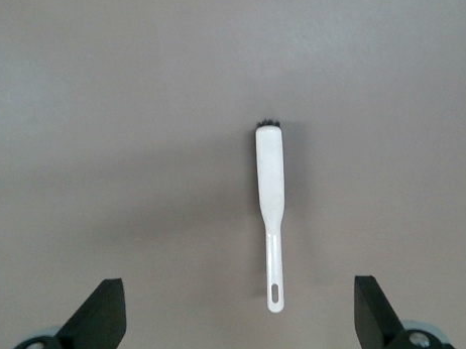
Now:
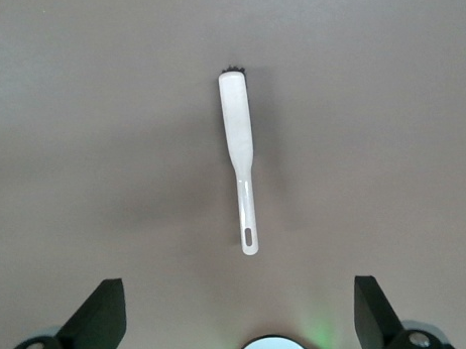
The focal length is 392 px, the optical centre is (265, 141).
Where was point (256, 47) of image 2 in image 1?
[293, 103]
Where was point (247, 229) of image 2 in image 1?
[274, 285]
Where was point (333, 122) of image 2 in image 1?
[364, 179]
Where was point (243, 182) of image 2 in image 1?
[272, 236]
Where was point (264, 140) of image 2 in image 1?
[295, 194]
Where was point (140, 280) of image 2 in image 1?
[157, 332]
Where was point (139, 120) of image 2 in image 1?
[171, 168]
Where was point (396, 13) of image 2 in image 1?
[430, 77]
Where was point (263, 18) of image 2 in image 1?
[302, 76]
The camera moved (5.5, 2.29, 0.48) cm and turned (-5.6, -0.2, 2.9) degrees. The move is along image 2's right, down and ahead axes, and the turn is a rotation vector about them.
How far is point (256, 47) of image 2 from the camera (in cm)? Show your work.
Same point in image 1: (293, 103)
Lens distortion: small
With the camera's turn undone = (293, 103) rotated by (5.6, 0.2, -2.9) degrees = (292, 62)
Parallax in x = 292 - 256 = 36 px
Pixels from centre = 292 - 265 = 27 px
Depth = (focal length * move right - pixels from centre * move ahead) / parallax = (392 * 5.5 - 27 * 0.48) / 36 = (2156 - 12.96) / 36 = 2143.04 / 36 = 59.5 cm
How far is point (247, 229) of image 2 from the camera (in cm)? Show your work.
Same point in image 1: (274, 285)
Lens distortion: small
With the camera's turn undone = (274, 285) rotated by (5.6, 0.2, -2.9) degrees = (281, 242)
Parallax in x = 281 - 247 = 34 px
Pixels from centre = 281 - 265 = 16 px
Depth = (focal length * move right - pixels from centre * move ahead) / parallax = (392 * 5.5 - 16 * 0.48) / 34 = (2156 - 7.68) / 34 = 2148.32 / 34 = 63.2 cm
